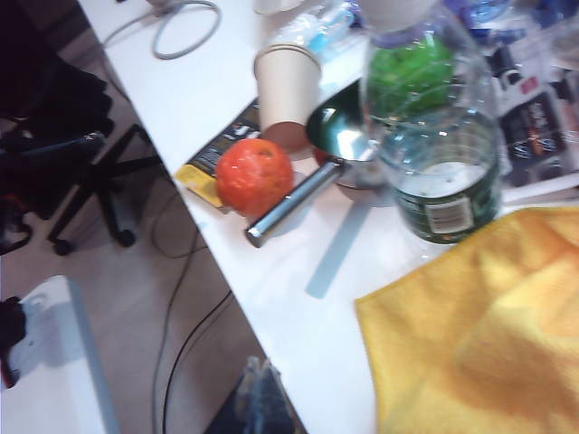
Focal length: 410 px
**Question:** What lateral offset separates the scoop at (336,146) from the gripper's fingertips?
**Answer:** right by 4.3 centimeters

**Question:** Tool tip moves 21 centimeters along its heading. Still short of the scoop at (336,146) afterwards? Answer yes or no.
**Answer:** yes

